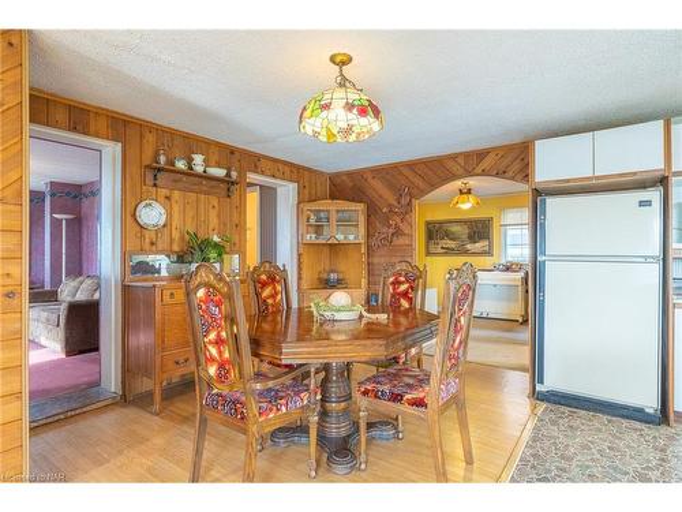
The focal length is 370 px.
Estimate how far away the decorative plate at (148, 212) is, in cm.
316.6
